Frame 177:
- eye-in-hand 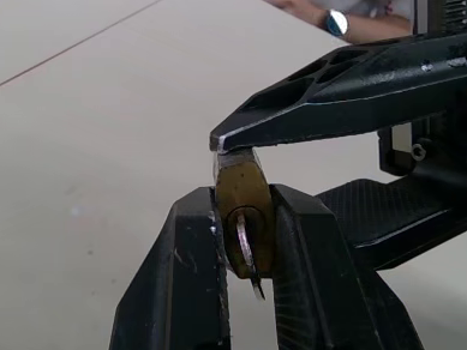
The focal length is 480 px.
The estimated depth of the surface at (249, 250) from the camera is 9 cm.
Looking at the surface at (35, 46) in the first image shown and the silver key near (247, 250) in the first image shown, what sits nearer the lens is the silver key near (247, 250) in the first image shown.
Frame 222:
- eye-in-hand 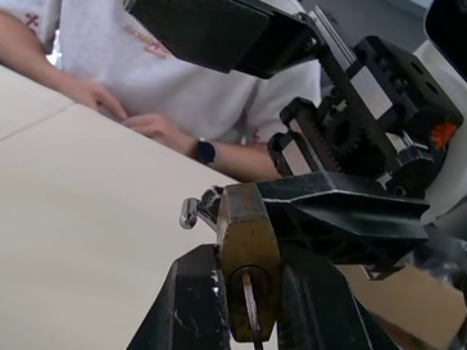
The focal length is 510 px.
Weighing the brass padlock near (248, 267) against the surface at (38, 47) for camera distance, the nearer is the brass padlock near (248, 267).
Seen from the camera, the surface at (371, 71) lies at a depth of 16 cm.
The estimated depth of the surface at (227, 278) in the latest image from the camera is 9 cm.
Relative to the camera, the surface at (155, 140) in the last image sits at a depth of 76 cm.
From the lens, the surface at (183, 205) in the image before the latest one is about 9 cm away.
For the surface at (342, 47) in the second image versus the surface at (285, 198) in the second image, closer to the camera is the surface at (285, 198) in the second image.
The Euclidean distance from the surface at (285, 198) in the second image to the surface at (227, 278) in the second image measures 3 cm.
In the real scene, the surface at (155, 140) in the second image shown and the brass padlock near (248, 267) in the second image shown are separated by 69 cm, point to point.
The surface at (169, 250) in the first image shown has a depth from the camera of 7 cm.
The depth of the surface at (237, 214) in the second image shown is 10 cm.
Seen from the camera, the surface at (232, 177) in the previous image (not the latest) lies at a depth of 9 cm.
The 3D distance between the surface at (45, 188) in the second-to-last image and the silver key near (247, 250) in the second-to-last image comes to 17 cm.
